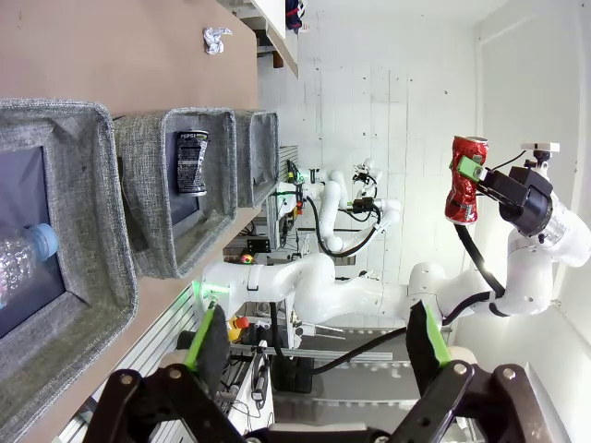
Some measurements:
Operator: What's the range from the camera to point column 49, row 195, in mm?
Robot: About 271 millimeters from the camera.
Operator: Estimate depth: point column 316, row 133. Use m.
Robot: Maybe 3.231 meters.
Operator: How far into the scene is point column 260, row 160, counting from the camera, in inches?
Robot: About 39.1 inches.
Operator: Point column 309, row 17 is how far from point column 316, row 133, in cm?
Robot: Close to 121.0 centimeters.
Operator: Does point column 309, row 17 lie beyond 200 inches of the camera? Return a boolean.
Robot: false
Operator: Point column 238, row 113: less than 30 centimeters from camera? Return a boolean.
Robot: false
